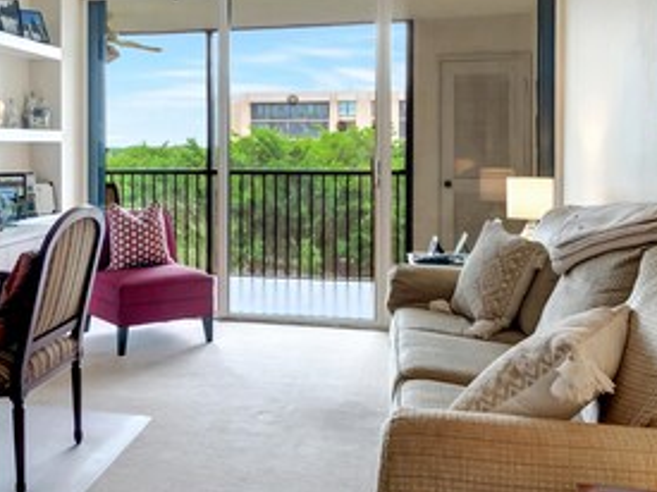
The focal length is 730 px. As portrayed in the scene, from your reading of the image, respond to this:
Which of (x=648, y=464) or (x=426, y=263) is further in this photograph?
(x=426, y=263)

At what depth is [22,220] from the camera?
442cm

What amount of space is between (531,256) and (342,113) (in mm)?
2230

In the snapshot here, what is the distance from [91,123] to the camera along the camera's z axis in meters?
5.12

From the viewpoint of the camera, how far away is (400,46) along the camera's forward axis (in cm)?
487

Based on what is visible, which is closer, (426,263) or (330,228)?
(426,263)

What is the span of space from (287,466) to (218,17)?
322 centimetres

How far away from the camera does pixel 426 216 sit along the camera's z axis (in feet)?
16.9

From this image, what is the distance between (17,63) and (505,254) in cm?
339

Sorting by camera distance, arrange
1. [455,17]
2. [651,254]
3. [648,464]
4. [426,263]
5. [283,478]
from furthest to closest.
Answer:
[455,17] > [426,263] > [283,478] > [651,254] > [648,464]

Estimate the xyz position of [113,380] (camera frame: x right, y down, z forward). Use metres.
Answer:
(-1.14, 0.70, 3.84)

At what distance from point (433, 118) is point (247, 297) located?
187 cm

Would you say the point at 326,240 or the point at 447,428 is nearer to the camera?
the point at 447,428

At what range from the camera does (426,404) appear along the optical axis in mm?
2288

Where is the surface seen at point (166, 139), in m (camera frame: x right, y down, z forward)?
(-1.22, -0.79, 5.25)

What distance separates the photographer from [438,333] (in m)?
3.10

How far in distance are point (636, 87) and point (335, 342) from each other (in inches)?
92.3

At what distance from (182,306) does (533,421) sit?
3.05 meters

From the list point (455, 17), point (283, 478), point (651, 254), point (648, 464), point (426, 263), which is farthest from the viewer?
point (455, 17)

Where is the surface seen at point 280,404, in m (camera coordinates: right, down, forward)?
(-0.25, 0.74, 3.61)

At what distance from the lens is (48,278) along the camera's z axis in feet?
8.30

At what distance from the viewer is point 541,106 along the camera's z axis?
4.88 meters

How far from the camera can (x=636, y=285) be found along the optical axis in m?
2.16
